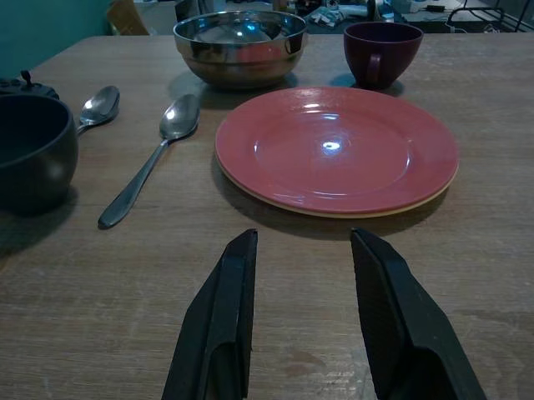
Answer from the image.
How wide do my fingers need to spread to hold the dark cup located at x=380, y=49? 8cm
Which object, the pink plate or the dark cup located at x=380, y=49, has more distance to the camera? the dark cup
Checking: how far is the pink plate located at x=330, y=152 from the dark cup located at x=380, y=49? 16cm
